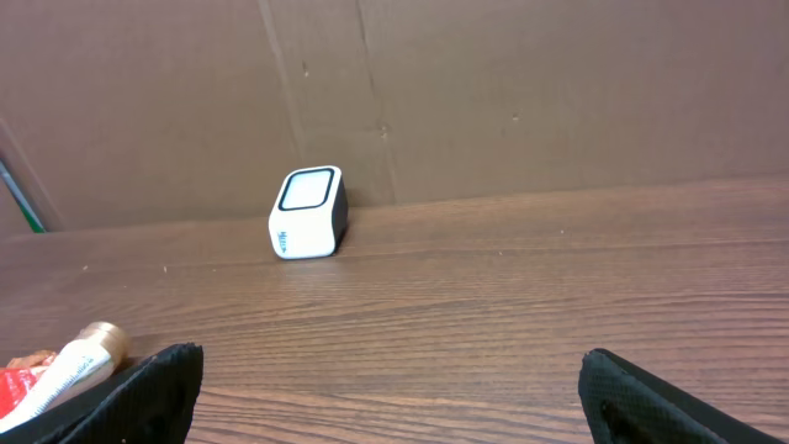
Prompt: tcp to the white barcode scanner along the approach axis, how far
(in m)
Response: ~0.397 m

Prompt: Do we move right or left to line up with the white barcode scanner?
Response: left

